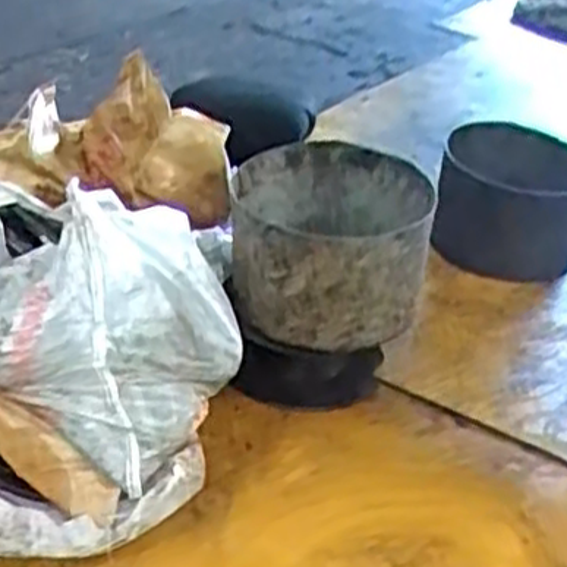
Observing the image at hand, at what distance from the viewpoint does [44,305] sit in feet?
3.827

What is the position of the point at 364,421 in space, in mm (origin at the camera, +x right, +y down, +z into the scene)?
(113, 194, 1351)

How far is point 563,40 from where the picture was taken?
104.13 inches

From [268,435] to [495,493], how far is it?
0.310 m

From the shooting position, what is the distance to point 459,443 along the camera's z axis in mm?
1321

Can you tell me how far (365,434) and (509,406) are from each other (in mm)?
221

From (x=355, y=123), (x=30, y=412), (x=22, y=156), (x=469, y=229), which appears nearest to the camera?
(x=30, y=412)

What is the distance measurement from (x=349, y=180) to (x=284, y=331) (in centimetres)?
24.5

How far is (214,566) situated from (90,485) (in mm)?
185

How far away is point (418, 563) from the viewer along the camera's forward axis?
1.150m

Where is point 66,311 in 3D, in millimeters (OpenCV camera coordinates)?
(-267, 34, 1173)

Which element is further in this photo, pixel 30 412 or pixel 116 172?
pixel 116 172

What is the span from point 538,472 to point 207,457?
441mm

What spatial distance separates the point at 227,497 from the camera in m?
1.211

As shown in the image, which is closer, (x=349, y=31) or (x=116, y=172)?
(x=116, y=172)

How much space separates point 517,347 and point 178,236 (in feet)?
1.861

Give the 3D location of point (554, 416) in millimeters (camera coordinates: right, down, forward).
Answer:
(384, 189, 1374)

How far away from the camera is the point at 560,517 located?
1.221m

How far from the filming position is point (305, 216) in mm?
1440

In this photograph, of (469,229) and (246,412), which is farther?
(469,229)

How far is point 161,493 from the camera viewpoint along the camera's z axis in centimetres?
117.7

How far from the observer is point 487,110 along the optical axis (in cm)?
252.4

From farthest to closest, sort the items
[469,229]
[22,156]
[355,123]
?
[355,123]
[469,229]
[22,156]
